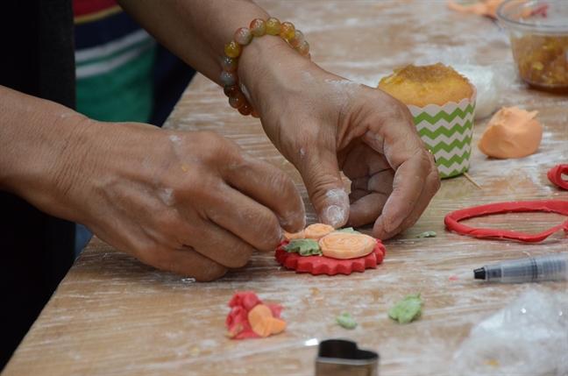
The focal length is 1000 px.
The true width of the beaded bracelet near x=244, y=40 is 6.0 centimeters.
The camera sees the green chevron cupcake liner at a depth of 63.7 centimeters.
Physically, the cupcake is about 7.4 centimeters in length.
